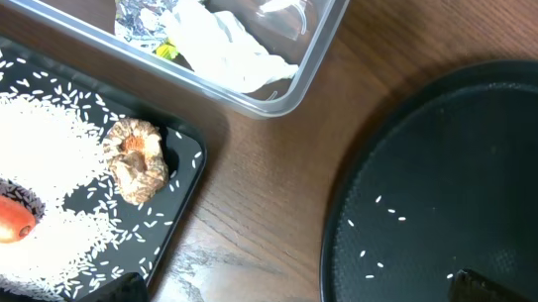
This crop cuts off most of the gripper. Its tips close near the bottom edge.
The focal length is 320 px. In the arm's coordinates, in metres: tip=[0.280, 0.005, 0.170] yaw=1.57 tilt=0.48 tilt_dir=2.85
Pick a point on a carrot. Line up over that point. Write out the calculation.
Carrot: at (7, 222)
Spot straight below the gripper: (267, 214)
Error right in the image ≈ -0.189 m
Error up in the image ≈ -0.002 m
Image right, in the arm's axes = (cos(yaw), sin(yaw)) = (cos(1.57), sin(1.57)) = (0.001, 1.000)
Image up, in the arm's axes = (-sin(yaw), cos(yaw)) = (-1.000, 0.001)
Move = error right × image right + error up × image up = -0.189 × (0.001, 1.000) + (-0.002) × (-1.000, 0.001) = (0.002, -0.189) m
Target = tip + move = (0.280, 0.005) + (0.002, -0.189) = (0.282, -0.184) m
Distance to move = √(0.002² + (-0.189)²) = 0.189 m
Lined up already (within 0.02 m)? 0.189 ≥ 0.02, so no
